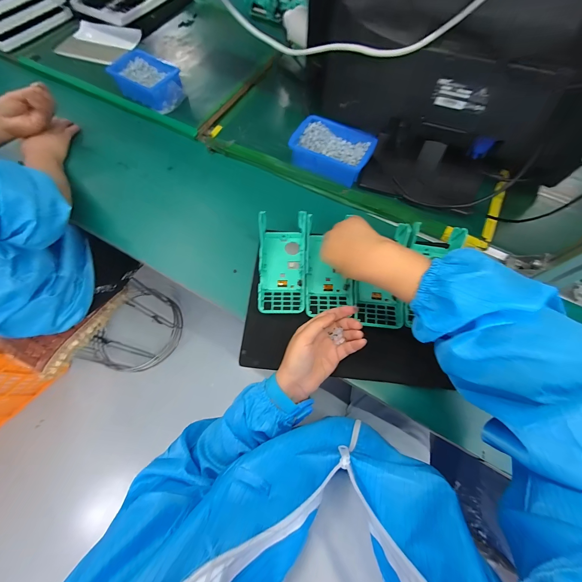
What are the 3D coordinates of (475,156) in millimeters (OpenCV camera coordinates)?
(317, -230, 448)

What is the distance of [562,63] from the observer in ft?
1.08

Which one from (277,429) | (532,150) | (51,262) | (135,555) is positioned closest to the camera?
(135,555)

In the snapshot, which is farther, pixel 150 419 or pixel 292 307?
pixel 150 419

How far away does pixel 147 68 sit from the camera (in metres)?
0.62

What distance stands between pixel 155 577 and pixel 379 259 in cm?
33.3

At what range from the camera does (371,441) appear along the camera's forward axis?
1.108 ft

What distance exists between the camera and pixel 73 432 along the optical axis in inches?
41.39

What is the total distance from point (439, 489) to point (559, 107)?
50.2cm

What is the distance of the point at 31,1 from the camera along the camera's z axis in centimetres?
70.0

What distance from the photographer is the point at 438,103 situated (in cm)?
40.4

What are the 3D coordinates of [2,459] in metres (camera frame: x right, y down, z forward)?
(-1.059, 0.616, 0.959)

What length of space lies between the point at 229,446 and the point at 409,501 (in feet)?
0.75

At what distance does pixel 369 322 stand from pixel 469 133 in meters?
0.35

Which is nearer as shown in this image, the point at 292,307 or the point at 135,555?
the point at 135,555

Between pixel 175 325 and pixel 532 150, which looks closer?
pixel 532 150

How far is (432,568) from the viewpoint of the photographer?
194mm

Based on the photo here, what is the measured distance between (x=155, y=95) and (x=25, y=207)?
0.39 meters

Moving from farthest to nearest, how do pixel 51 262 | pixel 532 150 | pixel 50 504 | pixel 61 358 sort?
pixel 50 504, pixel 61 358, pixel 51 262, pixel 532 150

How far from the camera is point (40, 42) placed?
2.331 ft

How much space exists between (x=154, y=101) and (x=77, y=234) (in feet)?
1.13

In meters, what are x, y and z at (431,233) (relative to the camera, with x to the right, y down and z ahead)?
(0.256, -0.105, 0.477)

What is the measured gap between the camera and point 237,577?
0.556 feet
